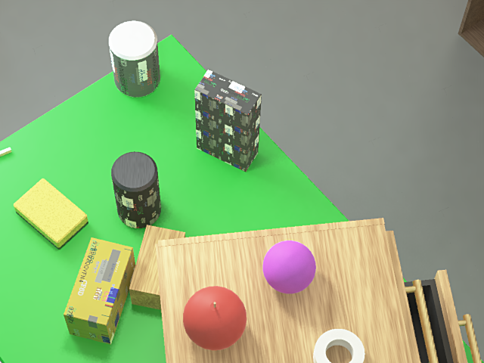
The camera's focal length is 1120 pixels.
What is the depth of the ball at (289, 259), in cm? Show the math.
Physical span ≈ 6.0 cm
Edges: (289, 240), (289, 293)
Span in the image = 293 - 240 = 53 px
Depth = focal length * physical span / span in the image = 1120 * 6.0 / 53 = 126.8 cm
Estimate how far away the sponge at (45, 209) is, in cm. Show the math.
Physical span ≈ 9.9 cm
Edges: (26, 192), (75, 235)
Span in the image = sqrt((75 - 26)^2 + (235 - 192)^2) = 65 px
Depth = focal length * physical span / span in the image = 1120 * 9.9 / 65 = 170.6 cm
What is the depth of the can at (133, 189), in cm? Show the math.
Physical span ≈ 6.3 cm
Edges: (114, 192), (158, 187)
Span in the image = sqrt((158 - 114)^2 + (192 - 187)^2) = 44 px
Depth = focal length * physical span / span in the image = 1120 * 6.3 / 44 = 160.4 cm
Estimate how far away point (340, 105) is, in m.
2.692
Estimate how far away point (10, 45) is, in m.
2.760
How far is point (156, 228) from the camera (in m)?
1.621
